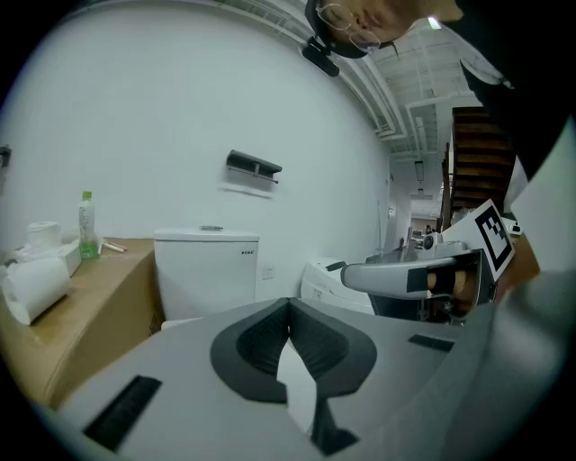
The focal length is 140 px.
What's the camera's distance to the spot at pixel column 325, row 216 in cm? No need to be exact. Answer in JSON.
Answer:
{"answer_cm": 112}
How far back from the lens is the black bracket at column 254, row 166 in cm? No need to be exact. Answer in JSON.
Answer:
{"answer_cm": 67}
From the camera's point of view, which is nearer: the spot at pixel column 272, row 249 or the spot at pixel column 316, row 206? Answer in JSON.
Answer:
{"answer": "spot at pixel column 272, row 249"}
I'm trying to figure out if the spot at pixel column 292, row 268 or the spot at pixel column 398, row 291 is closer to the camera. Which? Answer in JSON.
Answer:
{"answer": "spot at pixel column 398, row 291"}
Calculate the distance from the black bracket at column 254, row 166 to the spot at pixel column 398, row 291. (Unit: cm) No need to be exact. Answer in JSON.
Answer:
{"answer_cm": 75}
